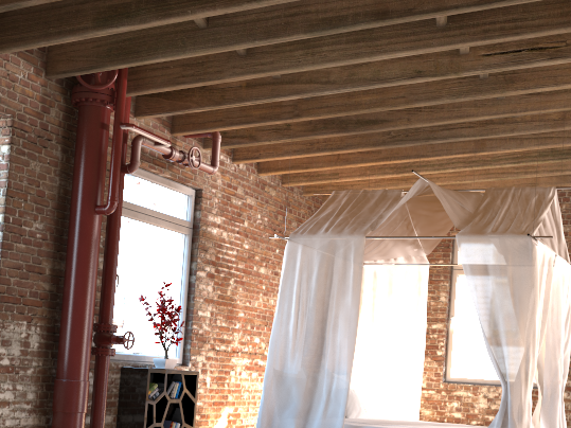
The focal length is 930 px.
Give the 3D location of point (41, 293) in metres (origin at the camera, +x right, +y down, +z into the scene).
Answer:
(-1.93, 0.64, 7.46)

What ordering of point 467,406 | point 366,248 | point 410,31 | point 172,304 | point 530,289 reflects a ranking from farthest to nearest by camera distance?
point 467,406, point 366,248, point 172,304, point 530,289, point 410,31

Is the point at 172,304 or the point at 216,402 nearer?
the point at 172,304

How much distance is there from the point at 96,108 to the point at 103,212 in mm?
842

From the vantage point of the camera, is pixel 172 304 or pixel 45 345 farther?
pixel 172 304

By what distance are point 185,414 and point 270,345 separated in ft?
4.33

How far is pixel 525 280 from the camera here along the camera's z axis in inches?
291

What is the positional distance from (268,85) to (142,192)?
1692 millimetres

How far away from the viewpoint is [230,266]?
10.1 m

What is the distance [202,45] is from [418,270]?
12.6 ft

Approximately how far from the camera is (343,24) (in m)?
6.48

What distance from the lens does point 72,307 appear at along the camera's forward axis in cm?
744

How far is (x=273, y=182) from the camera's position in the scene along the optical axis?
36.2ft

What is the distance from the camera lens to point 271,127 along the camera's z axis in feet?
30.6

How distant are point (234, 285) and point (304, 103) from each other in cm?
251

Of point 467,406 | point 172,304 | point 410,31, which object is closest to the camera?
point 410,31

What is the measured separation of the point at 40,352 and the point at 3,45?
7.69 feet

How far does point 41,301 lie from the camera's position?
7.46 metres

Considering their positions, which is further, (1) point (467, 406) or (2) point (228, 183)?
(1) point (467, 406)

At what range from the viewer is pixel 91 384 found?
797 centimetres

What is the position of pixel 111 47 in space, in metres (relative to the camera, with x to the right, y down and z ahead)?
(-1.32, -1.25, 7.35)

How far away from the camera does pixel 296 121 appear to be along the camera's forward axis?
28.3 ft

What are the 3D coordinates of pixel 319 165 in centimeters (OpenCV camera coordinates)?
(37, -52, 1035)
